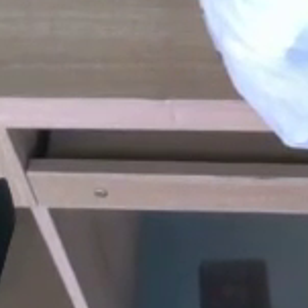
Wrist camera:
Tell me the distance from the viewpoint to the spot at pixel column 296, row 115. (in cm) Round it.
The depth is 36 cm.
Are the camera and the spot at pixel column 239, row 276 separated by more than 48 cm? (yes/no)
Yes.
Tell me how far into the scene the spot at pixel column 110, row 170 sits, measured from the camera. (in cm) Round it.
Depth: 51 cm.
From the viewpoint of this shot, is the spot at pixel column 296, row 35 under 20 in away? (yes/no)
Yes.
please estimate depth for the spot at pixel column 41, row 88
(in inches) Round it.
Roughly 17 in from the viewpoint.
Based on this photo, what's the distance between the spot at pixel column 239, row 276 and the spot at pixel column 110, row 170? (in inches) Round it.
approx 24 in
